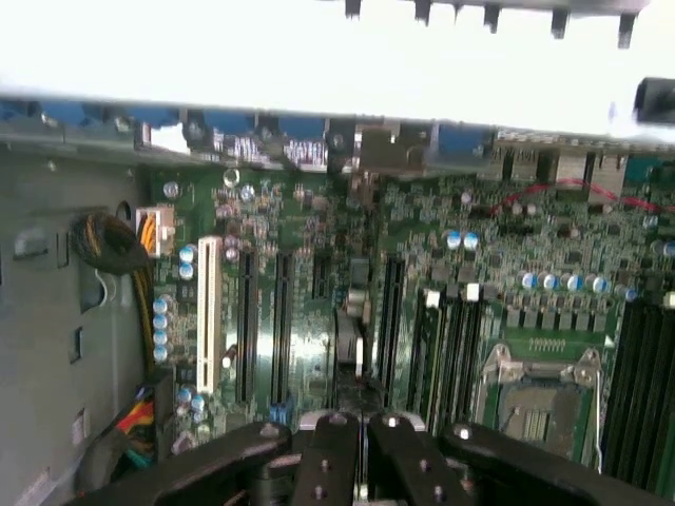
Query: Is it the case that point <591, 185> lies farther from the camera than point <34, 177>?
Result: yep
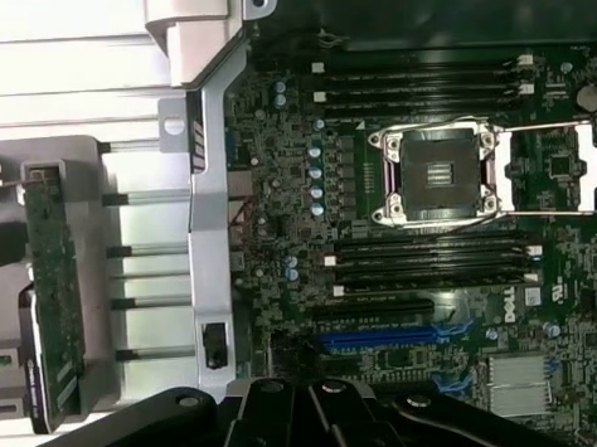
Query: Is it the case that point <66, 248> lies farther from the camera than point <204, 263>?
Result: yep
